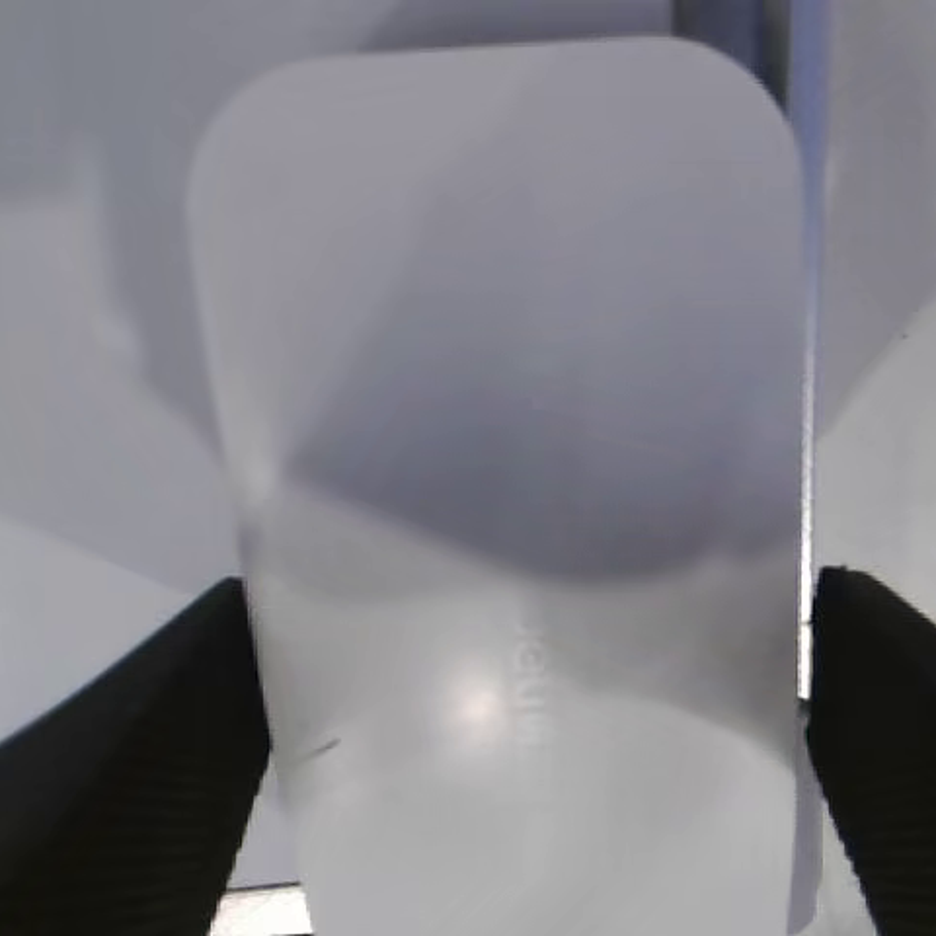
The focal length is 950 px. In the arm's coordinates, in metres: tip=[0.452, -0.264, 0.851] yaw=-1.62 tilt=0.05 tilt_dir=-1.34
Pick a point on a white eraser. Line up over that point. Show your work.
White eraser: at (507, 449)
Spot straight below the gripper: (539, 633)
Error right in the image ~ -0.003 m
Error up in the image ~ 0.029 m
Image right, in the arm's axes = (cos(yaw), sin(yaw)) = (cos(-1.62), sin(-1.62)) = (-0.049, -0.999)
Image up, in the arm's axes = (-sin(yaw), cos(yaw)) = (0.999, -0.049)
Move = error right * image right + error up * image up = -0.003 * (-0.049, -0.999) + 0.029 * (0.999, -0.049) = (0.029, 0.002) m
New position = tip + move = (0.452, -0.264) + (0.029, 0.002) = (0.481, -0.262) m
Distance to move = sqrt(0.029**2 + 0.002**2) = 0.029 m
Lined up to begin with (within 0.02 m)? 0.029 >= 0.02, so no
